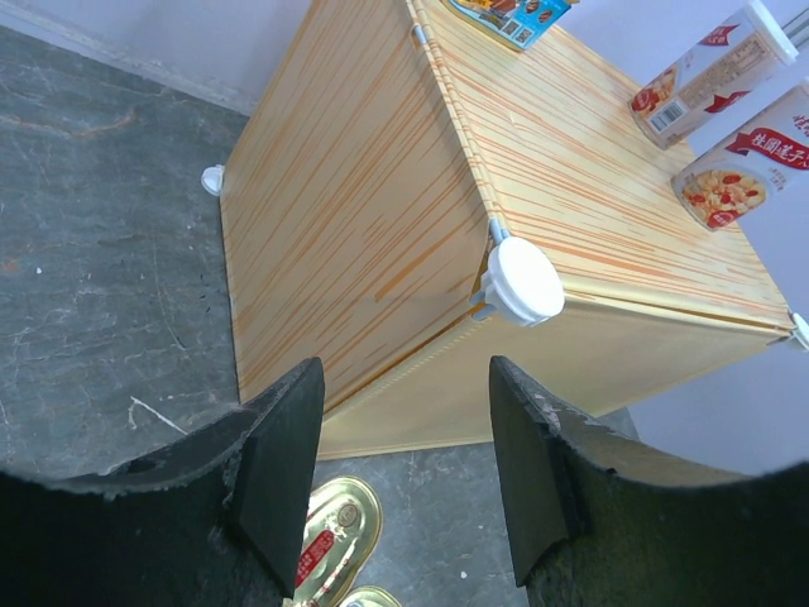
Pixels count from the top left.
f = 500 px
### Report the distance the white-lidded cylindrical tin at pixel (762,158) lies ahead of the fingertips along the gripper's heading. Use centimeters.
25.8

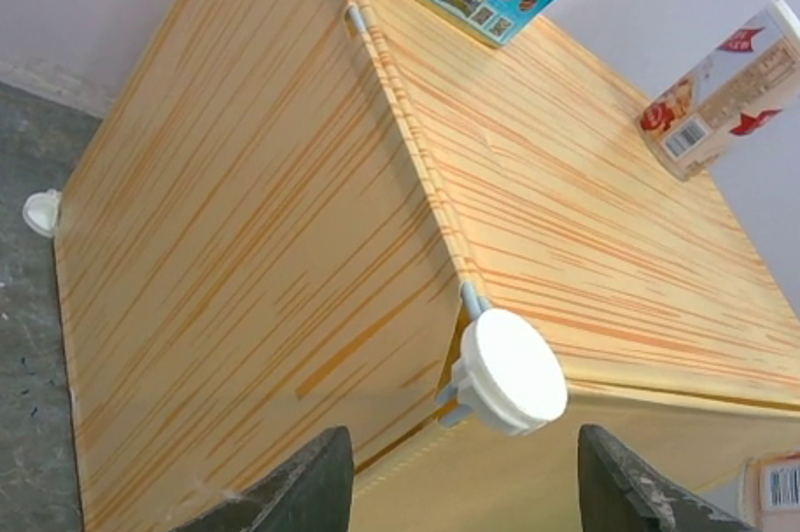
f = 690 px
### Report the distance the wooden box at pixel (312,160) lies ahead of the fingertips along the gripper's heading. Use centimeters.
14.6

